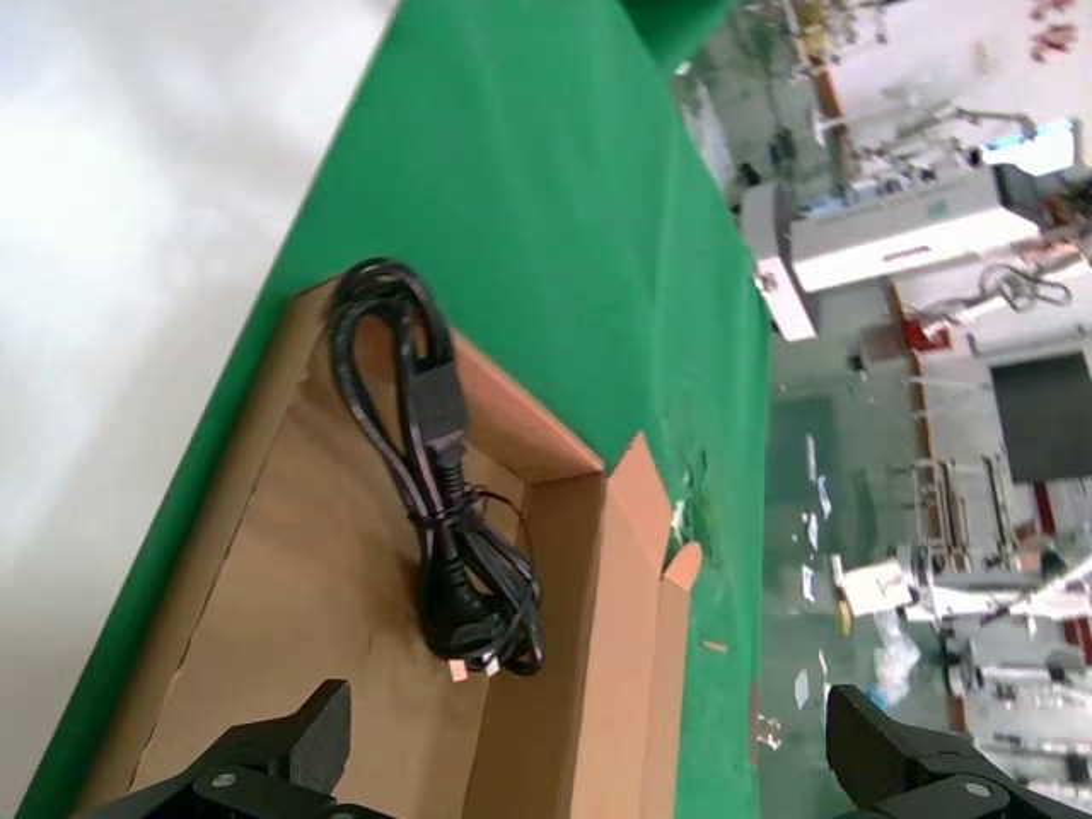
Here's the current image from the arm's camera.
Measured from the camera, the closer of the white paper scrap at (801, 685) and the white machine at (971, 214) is the white machine.
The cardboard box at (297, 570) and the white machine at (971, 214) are 289.9 centimetres apart.
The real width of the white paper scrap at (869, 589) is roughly 31.0 centimetres.
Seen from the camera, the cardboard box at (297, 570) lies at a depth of 25.6 centimetres.
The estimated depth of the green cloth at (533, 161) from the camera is 44.3 centimetres.
